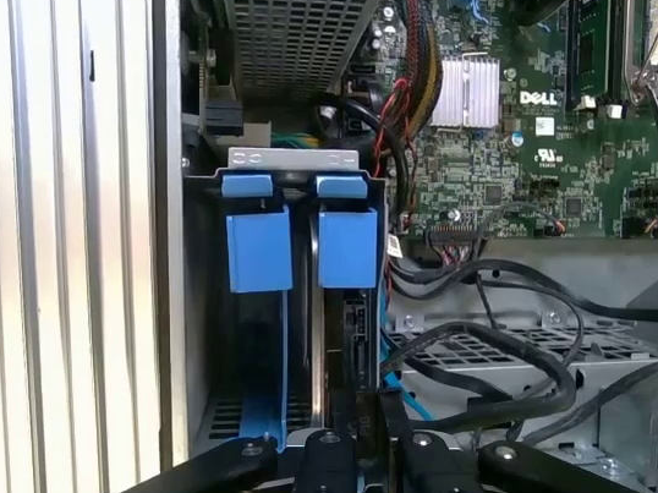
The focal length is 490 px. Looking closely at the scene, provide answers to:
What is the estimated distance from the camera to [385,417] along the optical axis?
0.131m

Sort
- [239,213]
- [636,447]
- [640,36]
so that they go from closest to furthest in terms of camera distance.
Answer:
[239,213]
[636,447]
[640,36]

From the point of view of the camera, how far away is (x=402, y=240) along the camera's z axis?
0.316m

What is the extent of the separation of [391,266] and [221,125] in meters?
0.163

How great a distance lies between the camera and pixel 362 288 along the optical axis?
173 mm

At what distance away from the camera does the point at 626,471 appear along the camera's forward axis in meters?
0.222

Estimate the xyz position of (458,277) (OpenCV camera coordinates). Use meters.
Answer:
(0.083, 0.020, 0.311)

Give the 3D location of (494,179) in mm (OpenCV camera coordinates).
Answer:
(108, -44, 317)

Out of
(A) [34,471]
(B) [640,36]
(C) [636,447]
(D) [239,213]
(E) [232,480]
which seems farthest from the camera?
(B) [640,36]

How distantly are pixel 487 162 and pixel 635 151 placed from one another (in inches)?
4.32

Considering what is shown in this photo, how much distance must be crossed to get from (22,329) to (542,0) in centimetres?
35.7

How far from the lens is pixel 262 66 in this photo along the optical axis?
0.229 m

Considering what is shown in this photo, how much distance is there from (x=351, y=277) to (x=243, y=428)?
0.312ft

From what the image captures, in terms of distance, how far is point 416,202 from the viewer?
0.309 metres

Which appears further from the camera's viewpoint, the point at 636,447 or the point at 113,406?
the point at 113,406

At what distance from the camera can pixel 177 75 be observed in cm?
14.6

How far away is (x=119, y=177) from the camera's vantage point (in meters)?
0.302

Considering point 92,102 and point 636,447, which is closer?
point 636,447

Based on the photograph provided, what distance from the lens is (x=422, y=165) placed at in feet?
1.016

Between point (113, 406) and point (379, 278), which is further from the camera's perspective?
point (113, 406)

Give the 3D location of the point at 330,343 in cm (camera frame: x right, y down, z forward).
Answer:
(0.1, 3.5, 17.4)

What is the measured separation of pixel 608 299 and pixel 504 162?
5.10 inches

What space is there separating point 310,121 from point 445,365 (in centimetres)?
15.5
